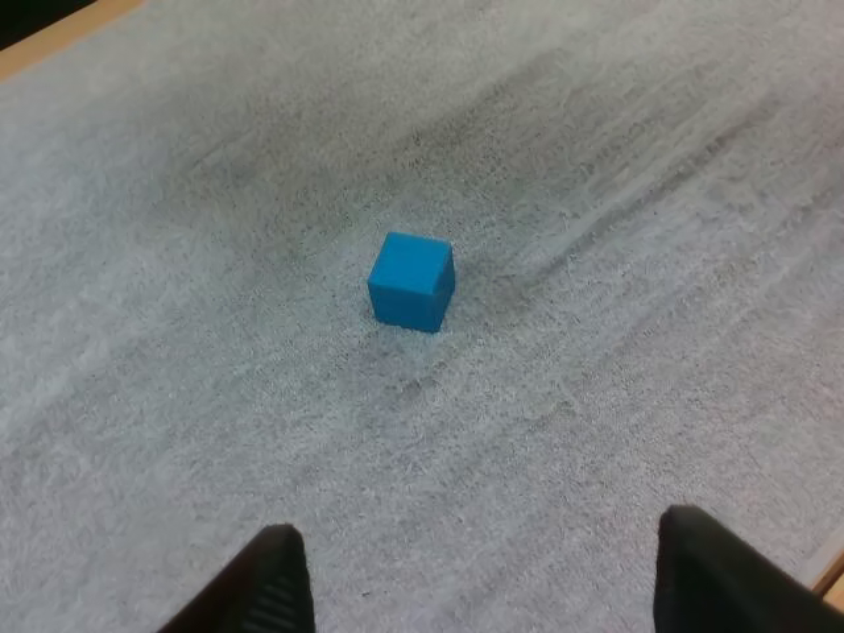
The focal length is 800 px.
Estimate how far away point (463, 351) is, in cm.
46.7
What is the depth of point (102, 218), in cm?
54.8
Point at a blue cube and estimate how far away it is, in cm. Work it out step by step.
Location: (412, 280)
Opposite edges: (402, 327), (420, 237)
Size in pixels = sqrt((420 - 402)^2 + (327 - 237)^2) = 92 px
Actual size ≈ 5.5 cm
Distance = focal length * actual size / size in pixels = 800 * 5.5 / 92 = 47.8 cm
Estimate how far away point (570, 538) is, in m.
0.401
